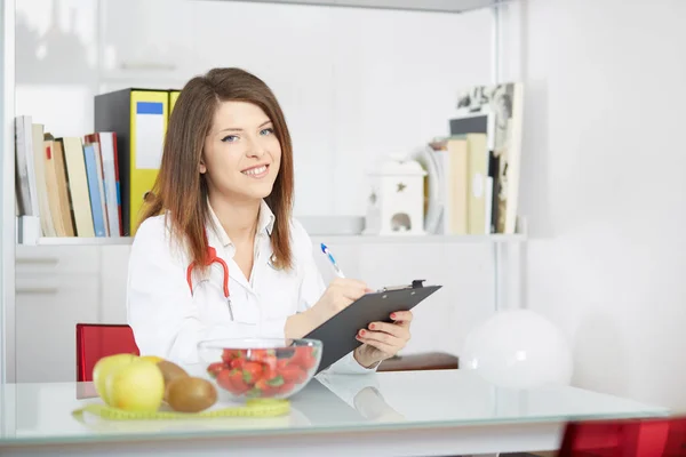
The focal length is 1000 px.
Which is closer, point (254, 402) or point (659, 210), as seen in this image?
point (254, 402)

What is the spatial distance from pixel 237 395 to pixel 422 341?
2243 millimetres

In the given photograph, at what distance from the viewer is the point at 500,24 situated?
353 cm

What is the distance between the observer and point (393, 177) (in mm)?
3096

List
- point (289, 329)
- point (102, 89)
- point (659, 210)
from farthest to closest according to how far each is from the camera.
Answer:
point (102, 89) → point (659, 210) → point (289, 329)

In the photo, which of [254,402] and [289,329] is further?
[289,329]

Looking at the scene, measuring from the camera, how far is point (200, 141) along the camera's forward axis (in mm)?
2166

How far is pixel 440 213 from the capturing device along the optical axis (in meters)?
3.14

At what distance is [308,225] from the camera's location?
330 cm

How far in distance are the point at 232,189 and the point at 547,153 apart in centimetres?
139

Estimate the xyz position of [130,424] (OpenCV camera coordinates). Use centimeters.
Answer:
(-26, 24, 124)

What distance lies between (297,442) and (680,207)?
1626 mm

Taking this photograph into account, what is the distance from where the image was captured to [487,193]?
319 centimetres

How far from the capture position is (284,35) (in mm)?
3371

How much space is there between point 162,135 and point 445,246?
121 cm

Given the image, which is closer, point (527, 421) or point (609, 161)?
point (527, 421)

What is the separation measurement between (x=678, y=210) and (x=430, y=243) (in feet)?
3.71

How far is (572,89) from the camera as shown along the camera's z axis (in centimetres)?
309

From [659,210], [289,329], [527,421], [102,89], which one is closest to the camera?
[527,421]

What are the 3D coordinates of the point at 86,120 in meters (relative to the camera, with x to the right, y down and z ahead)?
(-0.81, -0.34, 3.15)

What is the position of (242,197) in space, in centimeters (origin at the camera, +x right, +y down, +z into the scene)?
(-22, -7, 220)

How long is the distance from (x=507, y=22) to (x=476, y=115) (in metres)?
0.46

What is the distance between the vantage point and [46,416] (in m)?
1.33
